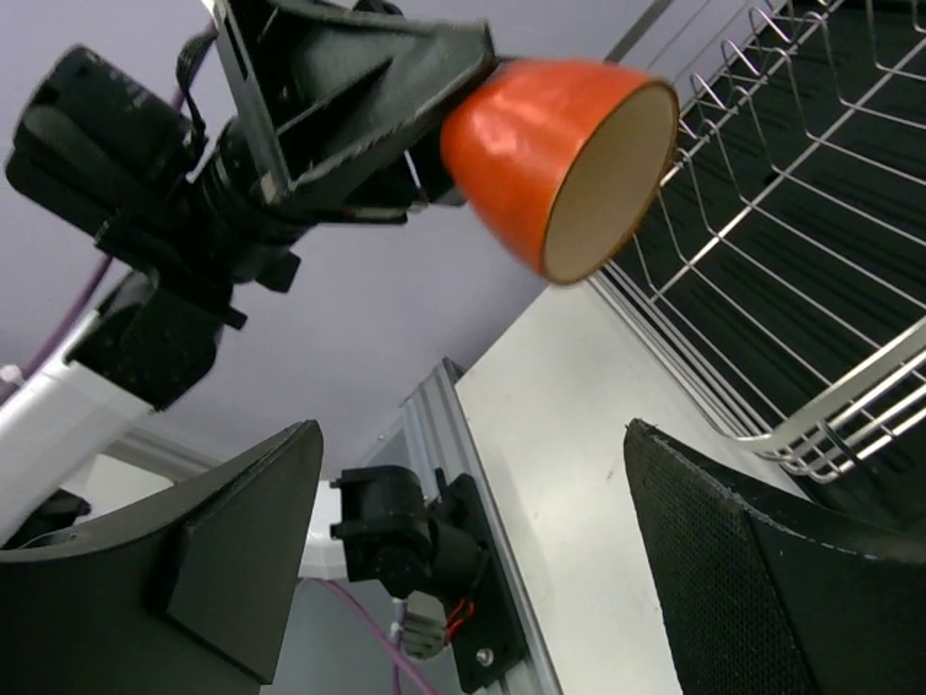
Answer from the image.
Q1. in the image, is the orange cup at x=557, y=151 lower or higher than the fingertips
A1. higher

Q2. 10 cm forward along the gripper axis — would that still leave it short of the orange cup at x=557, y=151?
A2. no

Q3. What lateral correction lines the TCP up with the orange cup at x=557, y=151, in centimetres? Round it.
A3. right 2 cm

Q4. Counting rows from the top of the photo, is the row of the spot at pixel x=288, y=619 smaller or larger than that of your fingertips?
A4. larger

